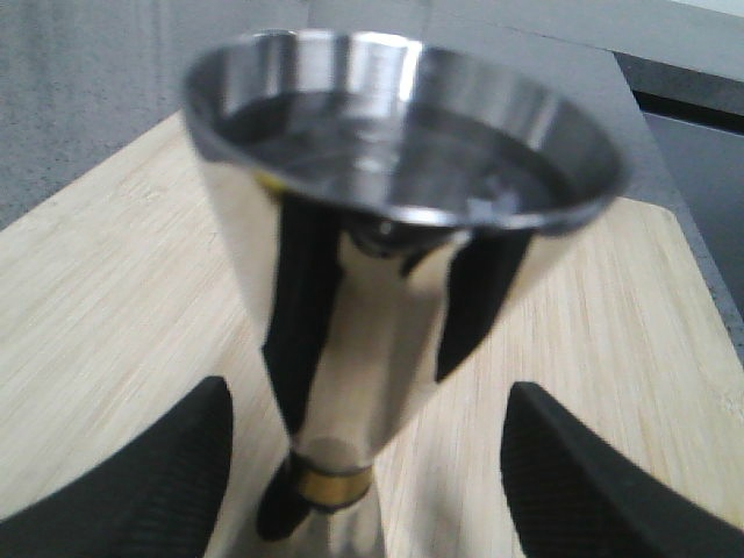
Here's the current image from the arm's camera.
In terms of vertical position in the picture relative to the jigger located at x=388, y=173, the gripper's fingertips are further down.
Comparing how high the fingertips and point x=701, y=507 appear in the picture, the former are higher.
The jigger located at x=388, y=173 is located 2.0in from the end effector's fingertips.
